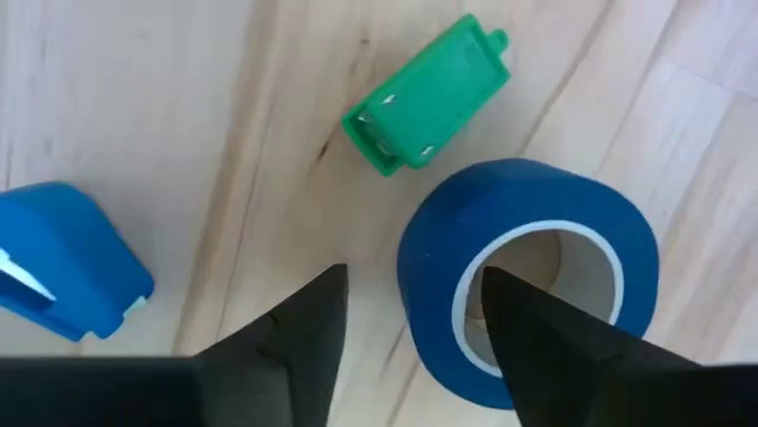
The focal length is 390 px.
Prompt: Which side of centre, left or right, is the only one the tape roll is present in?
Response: right

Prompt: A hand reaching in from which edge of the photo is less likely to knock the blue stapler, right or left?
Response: right

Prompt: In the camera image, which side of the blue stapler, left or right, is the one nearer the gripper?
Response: right

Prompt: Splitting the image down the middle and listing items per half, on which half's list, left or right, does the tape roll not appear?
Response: left

